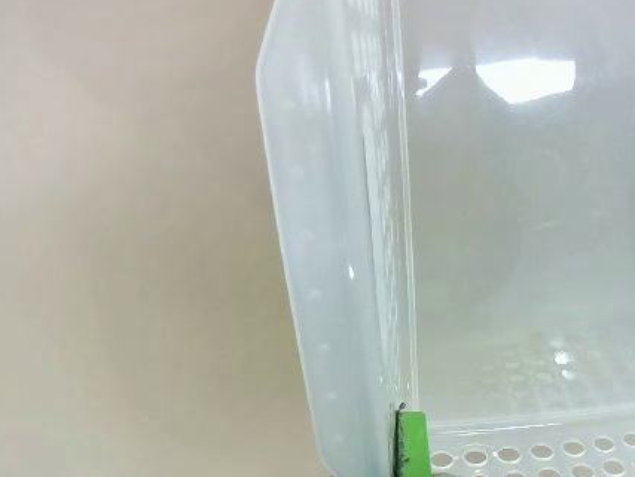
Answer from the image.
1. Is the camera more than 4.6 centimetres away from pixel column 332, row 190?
Yep
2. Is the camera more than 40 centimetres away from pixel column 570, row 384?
Nope
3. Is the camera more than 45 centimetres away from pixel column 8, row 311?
Nope
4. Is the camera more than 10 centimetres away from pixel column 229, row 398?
Yep
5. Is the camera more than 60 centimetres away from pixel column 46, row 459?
Nope
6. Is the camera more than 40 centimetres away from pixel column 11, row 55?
Nope
